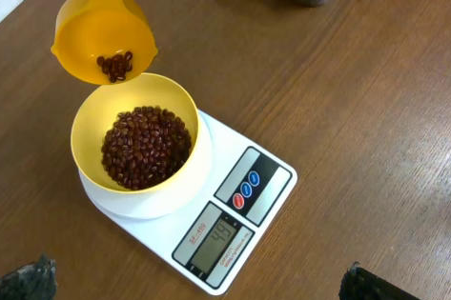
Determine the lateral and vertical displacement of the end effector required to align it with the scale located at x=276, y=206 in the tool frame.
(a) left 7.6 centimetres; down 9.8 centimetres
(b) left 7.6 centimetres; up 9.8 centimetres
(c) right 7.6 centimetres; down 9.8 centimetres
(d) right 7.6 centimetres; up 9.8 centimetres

(c) right 7.6 centimetres; down 9.8 centimetres

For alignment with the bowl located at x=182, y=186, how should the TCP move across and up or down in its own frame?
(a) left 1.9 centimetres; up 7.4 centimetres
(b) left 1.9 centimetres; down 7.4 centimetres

(b) left 1.9 centimetres; down 7.4 centimetres

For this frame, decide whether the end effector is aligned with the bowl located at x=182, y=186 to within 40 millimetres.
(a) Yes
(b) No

(b) No

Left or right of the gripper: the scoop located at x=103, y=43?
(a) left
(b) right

(a) left

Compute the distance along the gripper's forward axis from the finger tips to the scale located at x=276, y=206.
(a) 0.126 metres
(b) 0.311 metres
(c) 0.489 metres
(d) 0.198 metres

(d) 0.198 metres

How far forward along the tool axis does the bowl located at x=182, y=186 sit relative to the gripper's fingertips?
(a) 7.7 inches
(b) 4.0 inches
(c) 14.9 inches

(a) 7.7 inches

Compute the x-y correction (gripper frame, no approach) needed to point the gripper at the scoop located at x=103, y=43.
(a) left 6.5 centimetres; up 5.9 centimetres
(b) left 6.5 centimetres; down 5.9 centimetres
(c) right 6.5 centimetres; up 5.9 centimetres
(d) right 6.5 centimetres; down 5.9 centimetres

(a) left 6.5 centimetres; up 5.9 centimetres

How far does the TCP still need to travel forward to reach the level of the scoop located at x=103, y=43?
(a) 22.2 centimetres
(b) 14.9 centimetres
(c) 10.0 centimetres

(b) 14.9 centimetres

